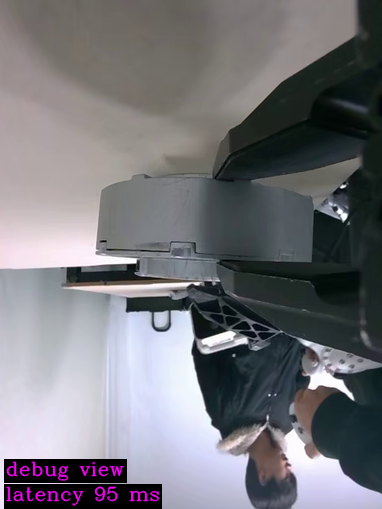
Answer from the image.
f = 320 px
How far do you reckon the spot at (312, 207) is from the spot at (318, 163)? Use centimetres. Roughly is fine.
4 centimeters.

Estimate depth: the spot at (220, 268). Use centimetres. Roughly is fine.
9 centimeters.

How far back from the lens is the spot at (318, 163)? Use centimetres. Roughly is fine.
8 centimeters.

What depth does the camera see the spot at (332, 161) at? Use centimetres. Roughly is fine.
8 centimeters.

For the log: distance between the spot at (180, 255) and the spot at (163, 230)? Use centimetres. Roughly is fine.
1 centimeter.

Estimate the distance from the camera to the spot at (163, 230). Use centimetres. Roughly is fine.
10 centimeters.

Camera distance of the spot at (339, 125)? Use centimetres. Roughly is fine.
6 centimeters.

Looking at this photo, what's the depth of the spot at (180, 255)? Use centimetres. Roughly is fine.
10 centimeters.

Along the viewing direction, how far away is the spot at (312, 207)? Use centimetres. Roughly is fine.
12 centimeters.

